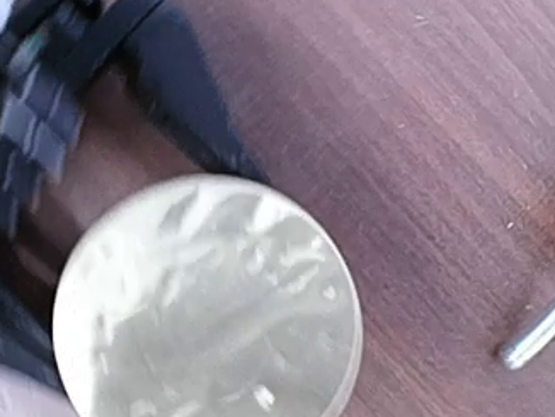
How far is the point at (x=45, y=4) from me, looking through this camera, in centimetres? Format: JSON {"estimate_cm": 14.2}
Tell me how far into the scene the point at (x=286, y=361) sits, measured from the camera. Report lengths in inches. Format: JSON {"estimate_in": 5.9}
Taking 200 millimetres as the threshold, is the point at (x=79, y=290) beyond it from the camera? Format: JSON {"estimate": false}
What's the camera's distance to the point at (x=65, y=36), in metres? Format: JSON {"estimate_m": 0.143}
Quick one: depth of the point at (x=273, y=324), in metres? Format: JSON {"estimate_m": 0.151}
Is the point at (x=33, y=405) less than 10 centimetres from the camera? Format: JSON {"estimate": false}
